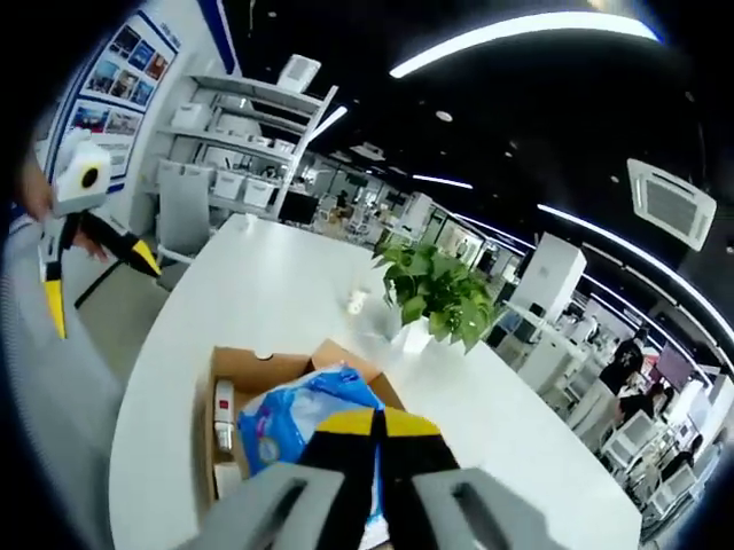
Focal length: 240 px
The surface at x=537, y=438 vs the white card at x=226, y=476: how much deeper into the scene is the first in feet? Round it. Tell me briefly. Just about 1 ft.
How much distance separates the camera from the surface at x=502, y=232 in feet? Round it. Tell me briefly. Depth: 18 ft.
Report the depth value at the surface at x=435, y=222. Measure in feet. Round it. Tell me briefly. Maybe 19 ft.
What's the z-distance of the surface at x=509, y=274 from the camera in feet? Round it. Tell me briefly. Roughly 18 ft.
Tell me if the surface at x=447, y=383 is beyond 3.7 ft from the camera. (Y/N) N
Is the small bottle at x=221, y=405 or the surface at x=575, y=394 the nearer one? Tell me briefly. Should be the small bottle at x=221, y=405.
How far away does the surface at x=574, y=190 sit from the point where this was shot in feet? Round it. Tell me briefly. It's 8 ft away.
